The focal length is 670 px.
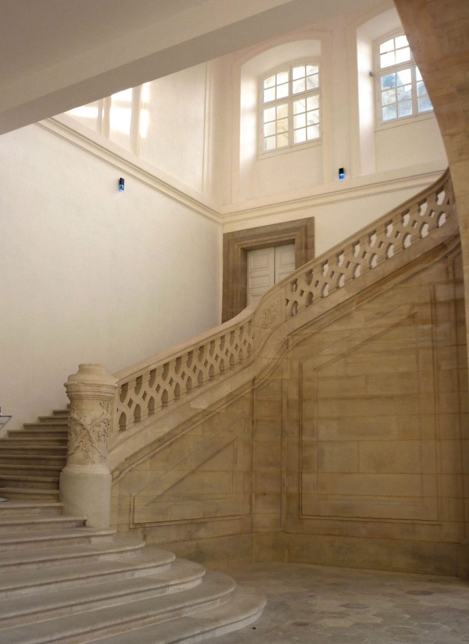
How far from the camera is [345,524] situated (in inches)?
352

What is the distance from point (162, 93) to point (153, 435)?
8585 millimetres

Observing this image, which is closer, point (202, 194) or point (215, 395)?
point (215, 395)

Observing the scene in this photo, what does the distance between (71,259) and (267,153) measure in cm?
625

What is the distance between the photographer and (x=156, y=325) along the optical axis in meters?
12.5

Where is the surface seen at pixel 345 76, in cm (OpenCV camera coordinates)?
(230, -511, 1401)

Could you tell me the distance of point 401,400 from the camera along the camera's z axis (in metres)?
8.90

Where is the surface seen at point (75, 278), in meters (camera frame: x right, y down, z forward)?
(-2.57, -0.70, 10.79)

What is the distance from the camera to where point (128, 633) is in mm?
4484

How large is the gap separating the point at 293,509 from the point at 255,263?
6768mm

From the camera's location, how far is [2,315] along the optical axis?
945 cm

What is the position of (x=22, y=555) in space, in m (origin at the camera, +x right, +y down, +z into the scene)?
(-1.68, 1.86, 5.25)

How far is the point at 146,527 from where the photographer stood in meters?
7.38

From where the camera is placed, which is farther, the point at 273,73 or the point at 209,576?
the point at 273,73

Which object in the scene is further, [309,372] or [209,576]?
[309,372]

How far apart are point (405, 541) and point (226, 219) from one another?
855cm

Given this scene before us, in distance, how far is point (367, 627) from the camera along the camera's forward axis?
5.31 meters

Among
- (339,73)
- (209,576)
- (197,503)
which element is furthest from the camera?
(339,73)

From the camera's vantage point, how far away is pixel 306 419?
31.1 feet

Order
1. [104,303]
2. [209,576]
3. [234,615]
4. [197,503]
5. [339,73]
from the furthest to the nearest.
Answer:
[339,73], [104,303], [197,503], [209,576], [234,615]

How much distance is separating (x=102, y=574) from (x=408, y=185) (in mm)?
9915

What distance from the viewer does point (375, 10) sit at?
13609 millimetres

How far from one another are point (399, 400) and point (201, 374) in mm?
2665
